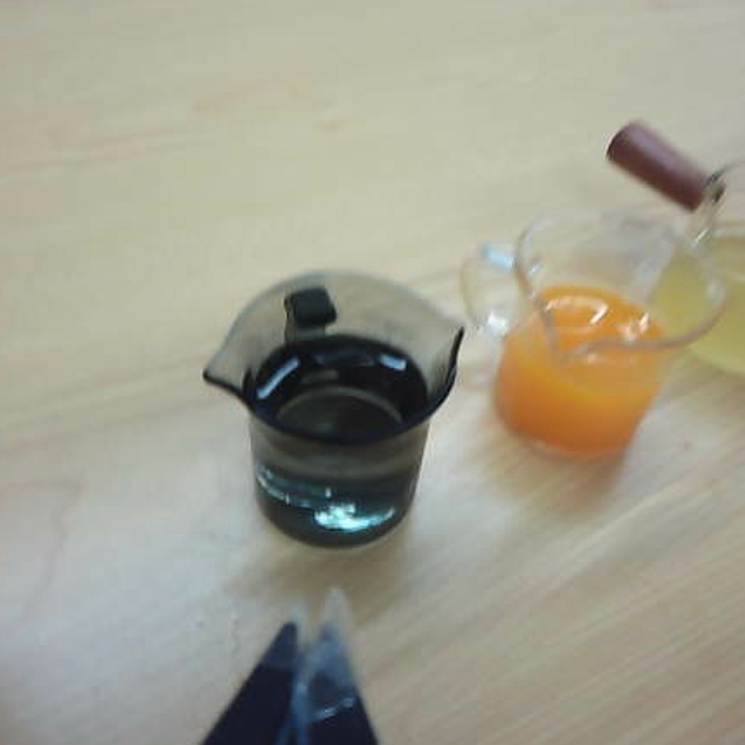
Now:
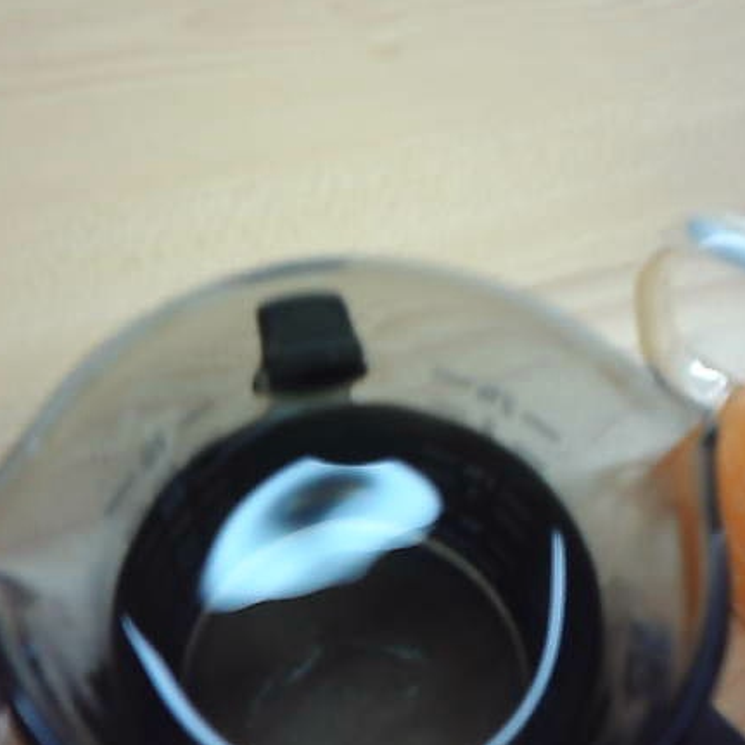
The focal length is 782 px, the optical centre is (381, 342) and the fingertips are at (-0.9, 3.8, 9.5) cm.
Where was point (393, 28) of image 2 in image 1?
[331, 109]
